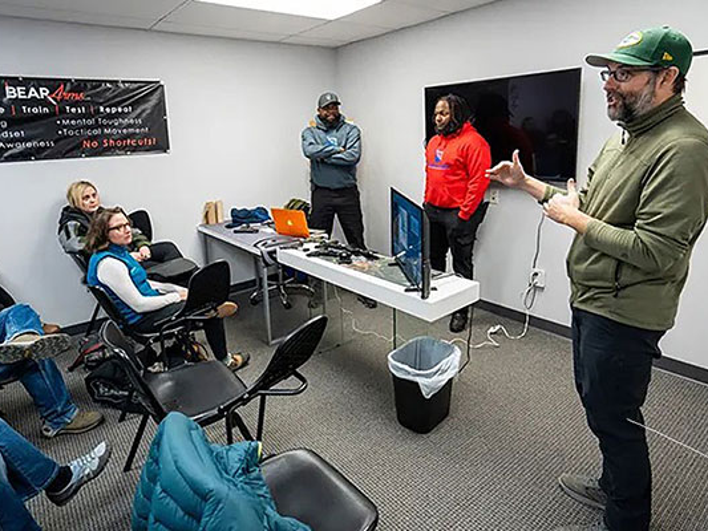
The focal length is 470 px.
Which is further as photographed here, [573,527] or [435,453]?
[435,453]

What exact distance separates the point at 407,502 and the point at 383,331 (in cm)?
175

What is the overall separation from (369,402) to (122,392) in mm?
1307

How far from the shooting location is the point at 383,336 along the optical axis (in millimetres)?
3566

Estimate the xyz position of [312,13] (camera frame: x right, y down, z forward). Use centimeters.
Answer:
(-31, -187, 351)

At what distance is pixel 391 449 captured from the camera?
231cm

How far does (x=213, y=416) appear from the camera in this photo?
5.78 feet

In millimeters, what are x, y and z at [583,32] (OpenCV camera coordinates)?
(1425, -1446, 2950)

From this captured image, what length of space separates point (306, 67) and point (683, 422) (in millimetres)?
4185

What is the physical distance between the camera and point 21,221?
11.4 feet

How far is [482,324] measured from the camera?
12.2 feet

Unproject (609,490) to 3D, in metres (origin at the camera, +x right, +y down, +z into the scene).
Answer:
(0.92, 0.81, 1.72)

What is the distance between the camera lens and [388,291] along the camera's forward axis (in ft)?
7.64

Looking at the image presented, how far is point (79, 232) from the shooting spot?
3.28 m

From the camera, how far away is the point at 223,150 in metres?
4.34

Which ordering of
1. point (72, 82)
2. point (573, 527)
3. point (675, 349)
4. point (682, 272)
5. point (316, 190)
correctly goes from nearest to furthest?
point (682, 272), point (573, 527), point (675, 349), point (72, 82), point (316, 190)

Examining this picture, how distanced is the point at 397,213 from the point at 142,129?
256 centimetres

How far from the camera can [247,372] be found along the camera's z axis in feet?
10.2

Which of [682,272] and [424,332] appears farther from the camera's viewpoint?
[424,332]

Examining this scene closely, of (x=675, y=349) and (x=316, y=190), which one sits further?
(x=316, y=190)

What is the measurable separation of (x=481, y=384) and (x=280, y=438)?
1.24 metres

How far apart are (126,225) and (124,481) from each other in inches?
50.5

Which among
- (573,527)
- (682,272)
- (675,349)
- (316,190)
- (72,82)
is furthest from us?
(316,190)
